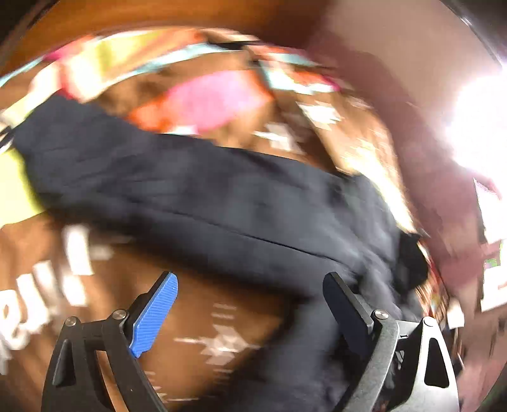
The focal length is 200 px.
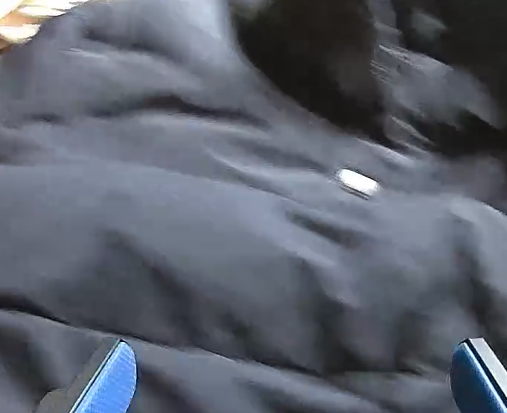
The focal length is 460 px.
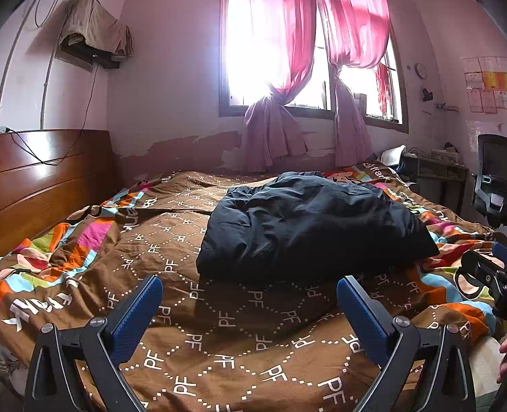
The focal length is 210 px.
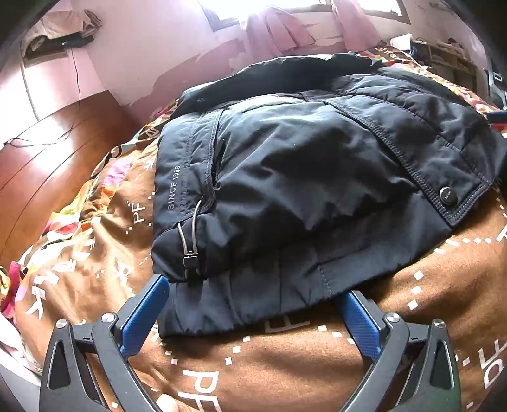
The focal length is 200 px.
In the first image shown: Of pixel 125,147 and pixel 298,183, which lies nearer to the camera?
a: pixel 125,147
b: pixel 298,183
a
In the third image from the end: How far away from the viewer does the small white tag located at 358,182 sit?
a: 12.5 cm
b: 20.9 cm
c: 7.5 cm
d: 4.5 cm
b
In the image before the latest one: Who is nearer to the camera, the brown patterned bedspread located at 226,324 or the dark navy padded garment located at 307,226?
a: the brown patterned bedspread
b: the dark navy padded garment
a
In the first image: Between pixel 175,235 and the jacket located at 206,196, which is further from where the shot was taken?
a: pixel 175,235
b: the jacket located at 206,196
b
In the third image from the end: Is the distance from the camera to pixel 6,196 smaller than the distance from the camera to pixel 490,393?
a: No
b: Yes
a
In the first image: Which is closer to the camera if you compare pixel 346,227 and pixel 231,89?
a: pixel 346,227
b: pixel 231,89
a
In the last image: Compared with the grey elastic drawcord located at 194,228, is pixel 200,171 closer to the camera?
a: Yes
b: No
b
